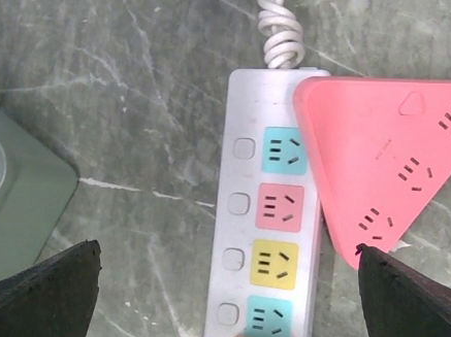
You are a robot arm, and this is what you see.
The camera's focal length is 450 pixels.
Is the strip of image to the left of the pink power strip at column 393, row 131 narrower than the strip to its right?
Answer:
No
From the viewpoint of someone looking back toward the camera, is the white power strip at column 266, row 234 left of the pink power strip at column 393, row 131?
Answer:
No
